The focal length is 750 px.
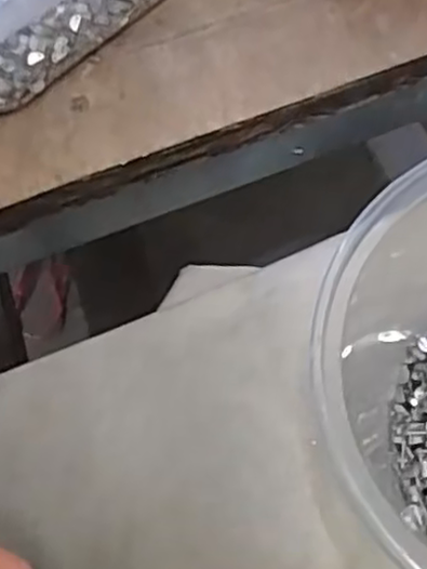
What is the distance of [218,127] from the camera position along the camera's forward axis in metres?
0.284

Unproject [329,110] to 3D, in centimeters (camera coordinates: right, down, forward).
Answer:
(4.6, -6.8, 29.2)

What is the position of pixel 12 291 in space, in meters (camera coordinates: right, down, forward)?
(-0.088, 0.004, 0.351)

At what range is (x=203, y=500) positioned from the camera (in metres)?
0.244

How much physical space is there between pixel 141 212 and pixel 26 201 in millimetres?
65

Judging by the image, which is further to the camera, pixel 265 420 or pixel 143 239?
pixel 143 239

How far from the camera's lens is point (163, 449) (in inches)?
9.99

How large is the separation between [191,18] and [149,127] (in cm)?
5.5

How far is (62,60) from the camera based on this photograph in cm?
30.2

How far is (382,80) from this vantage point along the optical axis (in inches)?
11.27

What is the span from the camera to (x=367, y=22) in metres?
0.297

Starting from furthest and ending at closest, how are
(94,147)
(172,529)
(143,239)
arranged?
(143,239) → (94,147) → (172,529)

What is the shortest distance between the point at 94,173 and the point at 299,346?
99 millimetres

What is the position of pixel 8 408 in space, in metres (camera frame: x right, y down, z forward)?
(-0.072, 0.044, 0.278)

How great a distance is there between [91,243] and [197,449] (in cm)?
12.9

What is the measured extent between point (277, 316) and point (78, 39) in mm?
132

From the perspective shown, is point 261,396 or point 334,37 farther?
point 334,37

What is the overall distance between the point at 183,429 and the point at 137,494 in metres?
0.025

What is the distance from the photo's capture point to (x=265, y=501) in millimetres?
239

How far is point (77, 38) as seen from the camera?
0.301 metres

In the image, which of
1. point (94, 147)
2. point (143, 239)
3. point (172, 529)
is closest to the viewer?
point (172, 529)

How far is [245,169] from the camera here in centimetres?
33.7

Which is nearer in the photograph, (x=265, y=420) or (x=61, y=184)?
(x=265, y=420)
